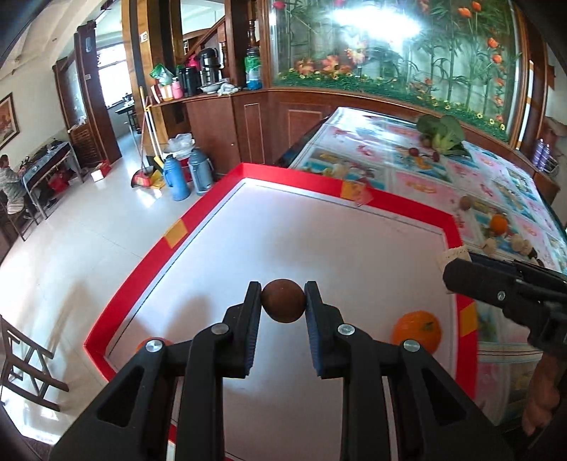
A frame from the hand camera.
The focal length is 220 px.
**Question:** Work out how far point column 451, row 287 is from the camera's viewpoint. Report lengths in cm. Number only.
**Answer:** 8.8

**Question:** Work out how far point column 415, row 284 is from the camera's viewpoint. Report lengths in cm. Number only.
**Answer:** 16.1

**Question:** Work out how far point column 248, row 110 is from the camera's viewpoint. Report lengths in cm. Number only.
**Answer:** 128.0

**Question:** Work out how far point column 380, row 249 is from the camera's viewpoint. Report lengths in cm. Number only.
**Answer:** 19.1

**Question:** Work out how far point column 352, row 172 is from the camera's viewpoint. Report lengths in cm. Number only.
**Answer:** 31.0

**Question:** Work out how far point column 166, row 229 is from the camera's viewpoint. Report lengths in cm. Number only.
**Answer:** 134.7

